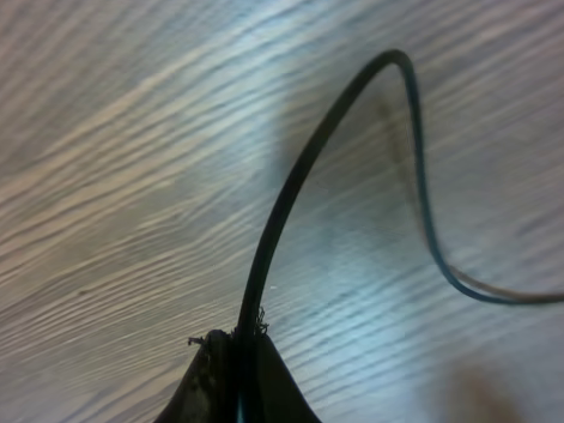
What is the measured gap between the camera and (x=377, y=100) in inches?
7.82

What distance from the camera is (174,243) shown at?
236mm

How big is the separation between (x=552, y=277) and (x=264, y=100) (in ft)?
0.605

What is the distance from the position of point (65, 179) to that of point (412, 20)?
8.22 inches

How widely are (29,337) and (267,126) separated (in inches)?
9.32

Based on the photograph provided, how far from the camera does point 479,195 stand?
0.212m

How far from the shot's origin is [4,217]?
0.784 feet

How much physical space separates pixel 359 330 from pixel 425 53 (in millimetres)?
160

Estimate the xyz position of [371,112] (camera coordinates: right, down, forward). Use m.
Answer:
(0.045, -0.050, 0.201)

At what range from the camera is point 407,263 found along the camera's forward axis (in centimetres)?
22.8

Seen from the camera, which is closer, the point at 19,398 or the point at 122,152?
the point at 122,152

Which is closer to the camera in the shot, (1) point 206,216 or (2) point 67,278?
(1) point 206,216

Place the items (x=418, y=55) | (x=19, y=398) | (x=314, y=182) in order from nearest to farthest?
(x=418, y=55) < (x=314, y=182) < (x=19, y=398)

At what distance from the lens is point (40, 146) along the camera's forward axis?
0.723 feet

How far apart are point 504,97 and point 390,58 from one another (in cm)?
5.7

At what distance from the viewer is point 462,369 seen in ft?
0.821

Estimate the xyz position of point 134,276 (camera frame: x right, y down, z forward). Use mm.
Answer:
(-96, 42, 246)

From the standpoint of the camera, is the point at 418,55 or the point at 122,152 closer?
the point at 418,55

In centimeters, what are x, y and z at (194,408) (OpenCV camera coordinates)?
(-1.3, 3.0, 5.8)

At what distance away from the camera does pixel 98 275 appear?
0.814 ft

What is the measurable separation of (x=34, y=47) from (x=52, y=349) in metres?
0.210

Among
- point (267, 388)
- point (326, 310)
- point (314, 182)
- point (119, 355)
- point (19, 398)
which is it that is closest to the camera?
point (267, 388)

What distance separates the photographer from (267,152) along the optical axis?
0.212 metres
